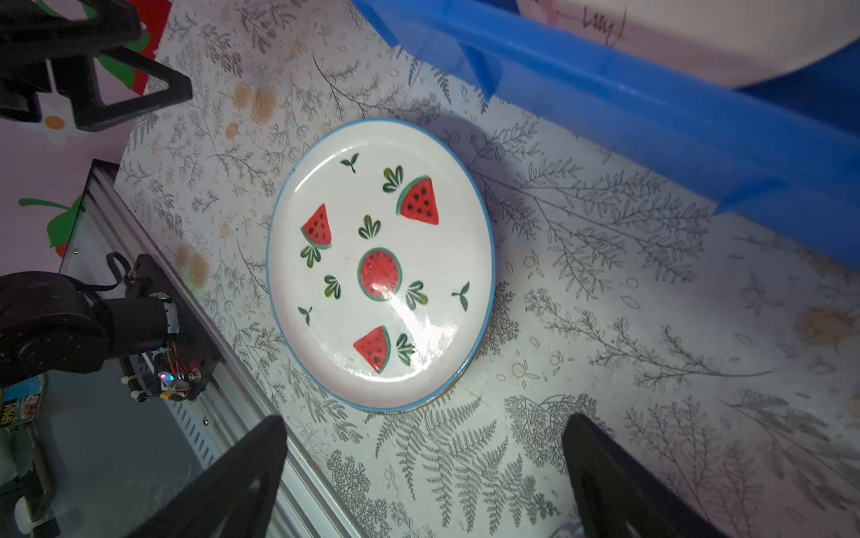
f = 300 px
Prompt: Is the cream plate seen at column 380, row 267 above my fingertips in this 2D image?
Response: yes

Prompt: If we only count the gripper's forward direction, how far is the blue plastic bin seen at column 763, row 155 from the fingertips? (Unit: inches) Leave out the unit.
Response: 1.6

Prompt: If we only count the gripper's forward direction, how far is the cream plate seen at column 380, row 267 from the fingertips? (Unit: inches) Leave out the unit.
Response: 6.1

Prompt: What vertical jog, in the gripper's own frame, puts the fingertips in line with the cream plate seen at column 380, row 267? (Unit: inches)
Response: down by 1.0

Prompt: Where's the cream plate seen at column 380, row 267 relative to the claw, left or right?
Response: left

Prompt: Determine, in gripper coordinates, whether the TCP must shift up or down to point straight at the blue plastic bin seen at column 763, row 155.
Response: up

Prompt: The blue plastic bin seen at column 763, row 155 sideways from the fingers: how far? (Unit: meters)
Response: right by 0.112

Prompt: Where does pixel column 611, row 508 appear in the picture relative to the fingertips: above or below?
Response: below

